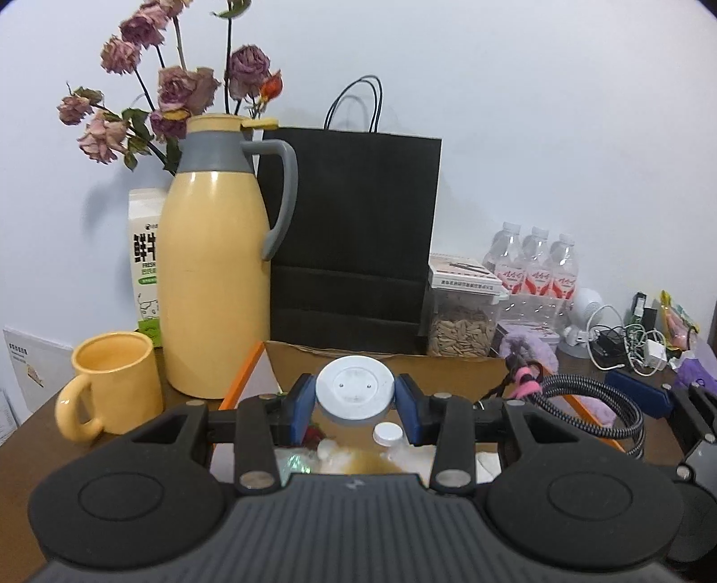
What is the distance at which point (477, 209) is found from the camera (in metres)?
0.546

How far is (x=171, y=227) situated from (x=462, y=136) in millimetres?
468

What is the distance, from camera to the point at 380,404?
13.5cm

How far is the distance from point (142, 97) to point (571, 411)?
836mm

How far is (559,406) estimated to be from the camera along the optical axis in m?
0.293

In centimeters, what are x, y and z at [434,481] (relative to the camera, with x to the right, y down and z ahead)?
(1.6, 3.9, 5.9)

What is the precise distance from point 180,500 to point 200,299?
296 mm

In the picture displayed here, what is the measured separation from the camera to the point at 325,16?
444 mm

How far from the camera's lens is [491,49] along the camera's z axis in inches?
18.02

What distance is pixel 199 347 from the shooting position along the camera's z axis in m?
0.322

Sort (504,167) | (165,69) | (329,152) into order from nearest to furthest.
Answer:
(165,69)
(329,152)
(504,167)

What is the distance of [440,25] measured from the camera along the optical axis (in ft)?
1.468

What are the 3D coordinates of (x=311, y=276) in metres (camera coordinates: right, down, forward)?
(-0.066, -0.021, 0.466)

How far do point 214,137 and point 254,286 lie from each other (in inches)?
6.50

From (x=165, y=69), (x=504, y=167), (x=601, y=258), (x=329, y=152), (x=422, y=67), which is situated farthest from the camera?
(x=601, y=258)

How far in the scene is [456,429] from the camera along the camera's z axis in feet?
0.266

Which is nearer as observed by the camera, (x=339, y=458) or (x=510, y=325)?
(x=339, y=458)

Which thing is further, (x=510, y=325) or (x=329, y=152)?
(x=510, y=325)

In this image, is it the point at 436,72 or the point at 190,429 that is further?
the point at 436,72

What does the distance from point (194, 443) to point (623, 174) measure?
2.627 ft

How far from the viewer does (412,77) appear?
0.482m

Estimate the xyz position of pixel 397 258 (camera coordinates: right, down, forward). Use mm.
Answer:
(53, -45, 453)

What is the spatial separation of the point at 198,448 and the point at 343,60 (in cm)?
59.0
